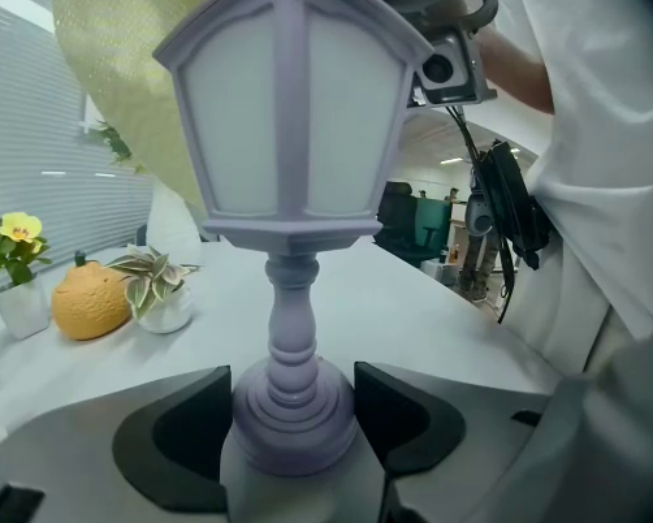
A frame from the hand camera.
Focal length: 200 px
**Question:** Checking: how far is the lamp located at (x=292, y=104) from my camera right now?
[A] 1.6 cm
[B] 5.8 cm
[C] 0.8 cm
[D] 3.0 cm
**Answer:** D

**Question:** Based on this photo, what's the distance between pixel (x=372, y=151) and the lamp located at (x=292, y=104)?
[A] 2.1 cm
[B] 4.5 cm
**Answer:** A

**Question:** Check whether the distance from the camera to pixel (x=392, y=312) exceeds 54 cm.
[A] Yes
[B] No
**Answer:** B

**Question:** What's the range from the camera to pixel (x=295, y=419)?
[A] 1.8 cm
[B] 13.2 cm
[C] 3.5 cm
[D] 6.8 cm
**Answer:** D

**Question:** What's the length of the vector from pixel (x=295, y=419) to pixel (x=392, y=312)?
[A] 9.0 cm
[B] 18.1 cm
**Answer:** B

**Question:** Next: pixel (x=415, y=227) or pixel (x=334, y=449), which is closer to the camera?
[A] pixel (x=334, y=449)
[B] pixel (x=415, y=227)
**Answer:** A

